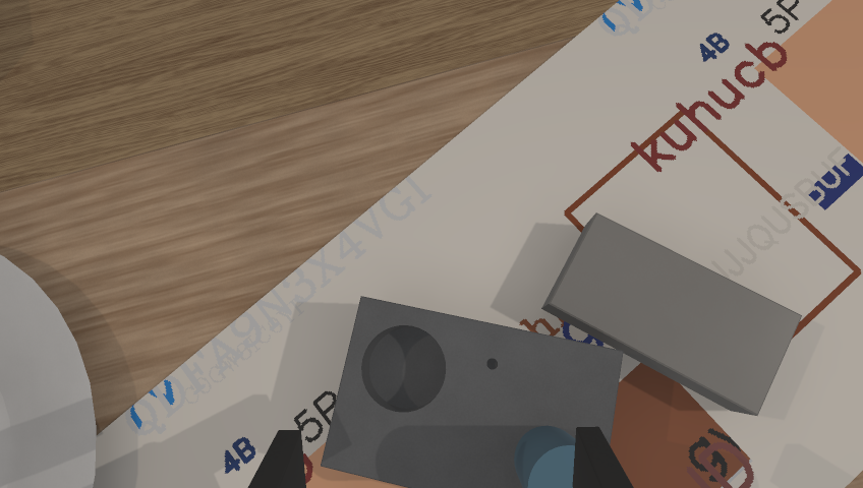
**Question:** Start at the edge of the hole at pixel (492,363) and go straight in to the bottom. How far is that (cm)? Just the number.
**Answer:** 0.5

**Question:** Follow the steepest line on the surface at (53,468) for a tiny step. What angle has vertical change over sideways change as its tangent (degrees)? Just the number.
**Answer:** 11

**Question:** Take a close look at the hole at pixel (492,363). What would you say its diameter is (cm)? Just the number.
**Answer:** 0.5

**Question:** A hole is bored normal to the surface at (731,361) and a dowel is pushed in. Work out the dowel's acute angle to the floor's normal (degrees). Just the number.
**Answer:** 0

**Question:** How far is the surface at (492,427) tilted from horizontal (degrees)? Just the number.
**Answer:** 0

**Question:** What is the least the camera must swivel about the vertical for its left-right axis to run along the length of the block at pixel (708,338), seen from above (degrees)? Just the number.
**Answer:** 29

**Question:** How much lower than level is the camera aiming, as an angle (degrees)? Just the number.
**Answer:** 77

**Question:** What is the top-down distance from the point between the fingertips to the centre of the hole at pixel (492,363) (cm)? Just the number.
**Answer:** 3.2

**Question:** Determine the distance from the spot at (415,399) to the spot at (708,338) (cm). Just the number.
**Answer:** 14.1

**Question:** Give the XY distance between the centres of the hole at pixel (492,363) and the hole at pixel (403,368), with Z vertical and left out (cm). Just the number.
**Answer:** 4.0

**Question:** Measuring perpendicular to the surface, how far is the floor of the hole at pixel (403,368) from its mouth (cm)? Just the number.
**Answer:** 2.0

